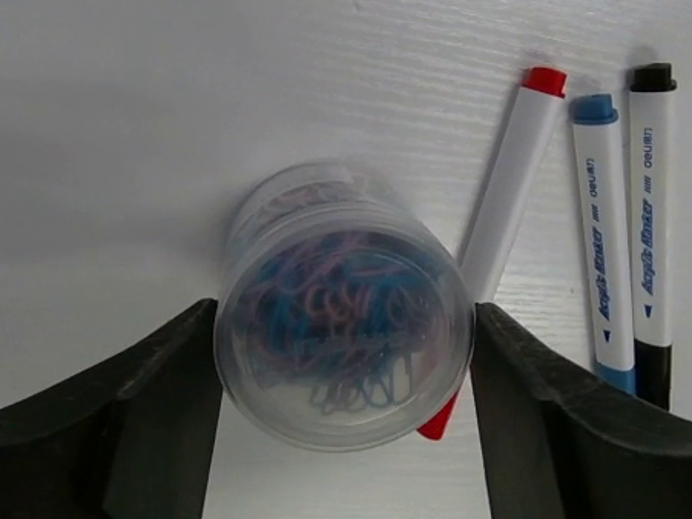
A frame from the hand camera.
depth reading for the black cap at (652, 79): 171 millimetres
the blue cap at (594, 240) distance from the red cap at (543, 82): 55 millimetres
distance camera to the blue cap at (594, 240): 191 millimetres
camera depth of the red cap at (543, 82): 168 millimetres
the spot at (62, 512) observed depth: 71 millimetres
3D dist the spot at (273, 5) to the black cap at (652, 79): 111 millimetres
3D distance between the spot at (62, 512) and the spot at (23, 249): 120 millimetres
dist the spot at (602, 112) to the spot at (543, 234): 41 millimetres
